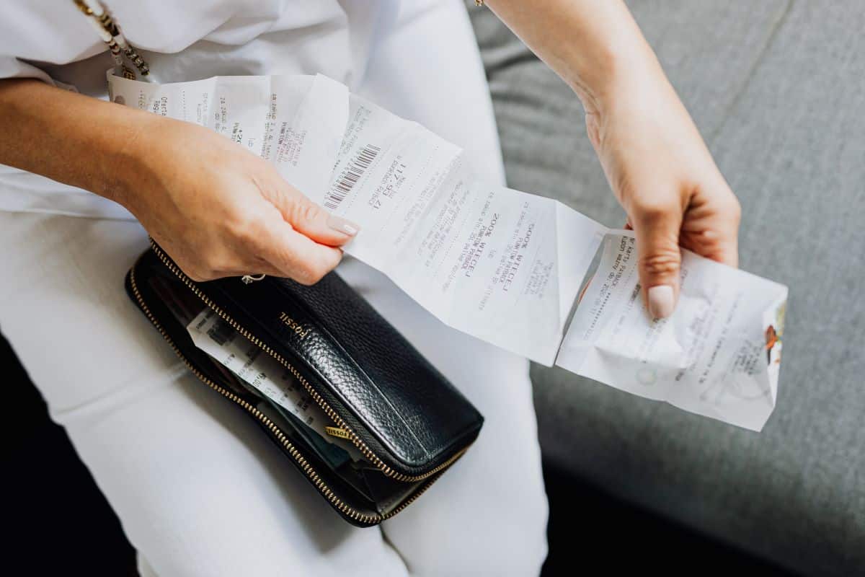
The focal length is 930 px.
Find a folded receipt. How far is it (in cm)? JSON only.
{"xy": [498, 246], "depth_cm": 44.7}
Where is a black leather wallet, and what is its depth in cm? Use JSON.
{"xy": [331, 373], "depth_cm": 46.9}
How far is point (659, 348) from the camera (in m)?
0.417
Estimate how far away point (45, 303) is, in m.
0.498
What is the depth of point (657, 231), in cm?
41.5
